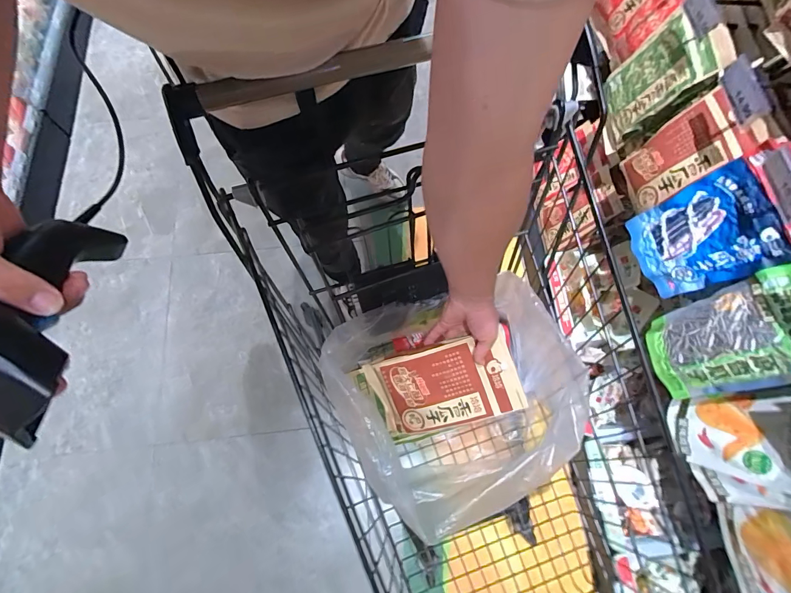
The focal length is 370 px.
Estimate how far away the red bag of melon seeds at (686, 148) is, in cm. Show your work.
Edge pixels: (633, 209), (764, 121)
Physical span ≈ 29.2 cm
Span in the image = √((764 - 633)² + (209 - 121)²) = 158 px
Depth = focal length × physical span / span in the image = 370 × 29.2 / 158 = 68.4 cm
